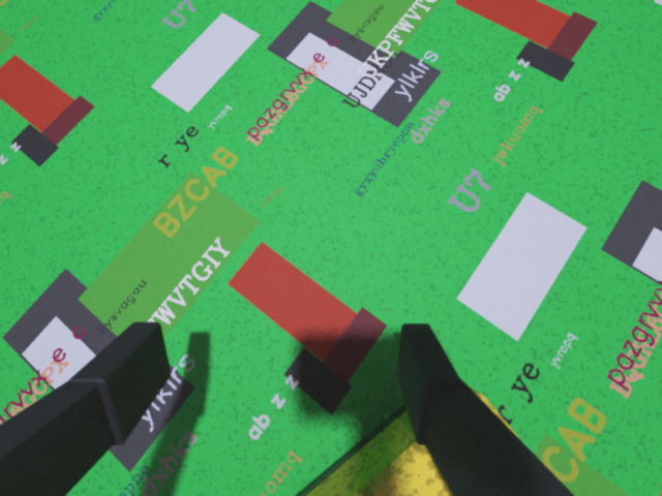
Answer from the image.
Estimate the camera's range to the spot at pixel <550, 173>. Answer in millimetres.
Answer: approx. 136 mm
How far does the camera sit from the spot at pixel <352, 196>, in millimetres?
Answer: approx. 140 mm
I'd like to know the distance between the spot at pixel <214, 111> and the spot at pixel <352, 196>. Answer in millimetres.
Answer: approx. 90 mm
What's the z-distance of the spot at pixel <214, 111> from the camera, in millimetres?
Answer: approx. 155 mm
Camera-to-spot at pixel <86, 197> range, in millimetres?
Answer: approx. 148 mm
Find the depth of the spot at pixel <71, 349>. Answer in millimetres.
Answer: approx. 131 mm
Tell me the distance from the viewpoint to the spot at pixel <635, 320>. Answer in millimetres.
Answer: approx. 120 mm
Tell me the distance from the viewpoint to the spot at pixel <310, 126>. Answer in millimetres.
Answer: approx. 149 mm
